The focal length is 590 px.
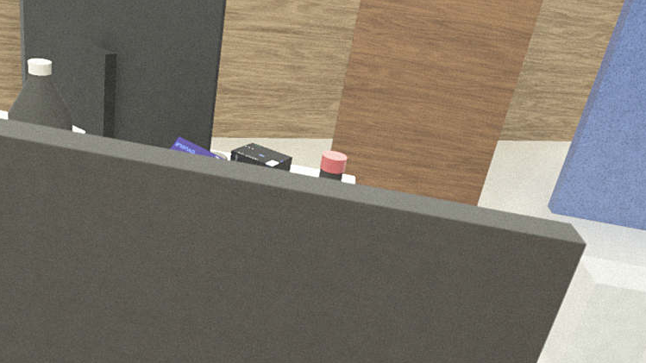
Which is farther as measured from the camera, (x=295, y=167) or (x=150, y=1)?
(x=295, y=167)

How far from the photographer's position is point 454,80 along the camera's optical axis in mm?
2583

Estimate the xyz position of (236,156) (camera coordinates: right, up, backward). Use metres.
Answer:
(-0.160, 0.046, -1.080)

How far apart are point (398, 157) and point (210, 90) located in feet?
6.059

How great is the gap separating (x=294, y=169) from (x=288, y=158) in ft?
1.176

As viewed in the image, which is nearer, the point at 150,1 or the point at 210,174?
the point at 210,174

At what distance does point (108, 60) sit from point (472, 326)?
94.8 cm

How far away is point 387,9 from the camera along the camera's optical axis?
2484 millimetres

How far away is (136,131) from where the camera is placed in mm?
1085

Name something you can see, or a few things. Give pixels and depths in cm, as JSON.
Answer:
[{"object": "monitor", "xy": [129, 54], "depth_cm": 104.6}]

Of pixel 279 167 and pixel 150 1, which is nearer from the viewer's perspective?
pixel 150 1

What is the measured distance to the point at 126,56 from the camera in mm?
1052

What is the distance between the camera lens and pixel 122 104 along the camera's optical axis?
1089mm

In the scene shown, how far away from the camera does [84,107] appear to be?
115.4 centimetres

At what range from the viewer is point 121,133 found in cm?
111.1

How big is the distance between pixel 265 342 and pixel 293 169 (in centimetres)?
117.6

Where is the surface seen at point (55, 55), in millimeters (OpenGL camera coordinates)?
(-540, 254, -1166)

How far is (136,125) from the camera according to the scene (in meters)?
1.081
